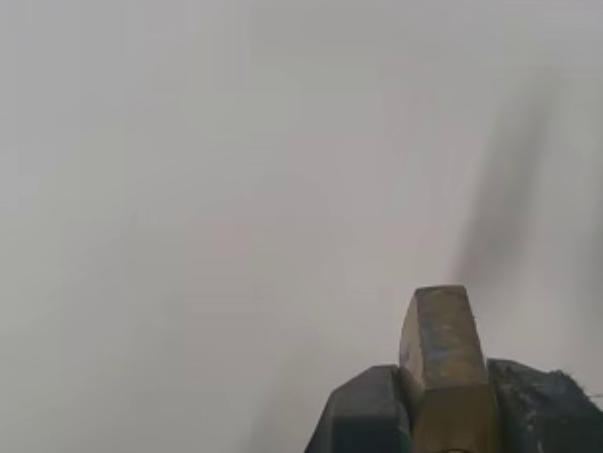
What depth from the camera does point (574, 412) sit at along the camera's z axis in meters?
0.08

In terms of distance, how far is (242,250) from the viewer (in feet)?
0.65

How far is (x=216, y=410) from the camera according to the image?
164mm

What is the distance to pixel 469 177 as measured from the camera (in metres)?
0.24

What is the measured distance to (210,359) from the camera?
0.17m

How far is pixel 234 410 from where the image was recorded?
0.16 m

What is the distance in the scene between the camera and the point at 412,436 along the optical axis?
0.09 meters

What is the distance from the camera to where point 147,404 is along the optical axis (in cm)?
16.1

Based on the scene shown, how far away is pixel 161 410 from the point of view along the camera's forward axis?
161mm
